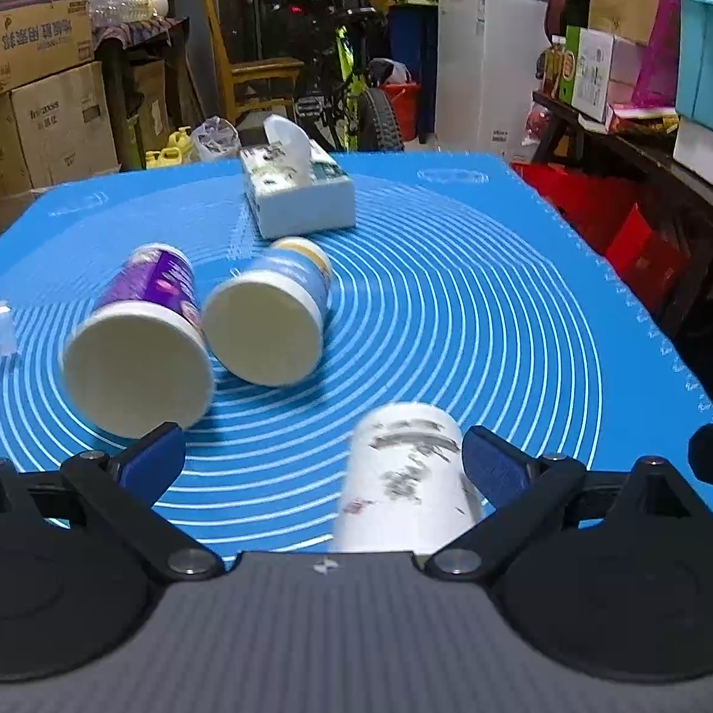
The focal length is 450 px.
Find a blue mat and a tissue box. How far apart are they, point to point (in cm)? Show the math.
Blue mat: at (477, 319), depth ≈ 30.5 cm
Tissue box: at (298, 189), depth ≈ 37.8 cm
Offset in the image plane ≈ 17.1 cm
Depth offset = 37.8 - 30.5 = 7.3 cm
Distance = √(offset in the image plane² + depth offset²) = √(17.1² + 7.3²) = 18.6 cm
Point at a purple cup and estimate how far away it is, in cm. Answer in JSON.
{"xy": [143, 338], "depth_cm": 20.0}
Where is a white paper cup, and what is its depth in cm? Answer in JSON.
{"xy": [401, 477], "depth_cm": 14.1}
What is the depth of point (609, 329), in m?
0.289
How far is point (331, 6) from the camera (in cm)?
122.4
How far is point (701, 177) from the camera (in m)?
0.547
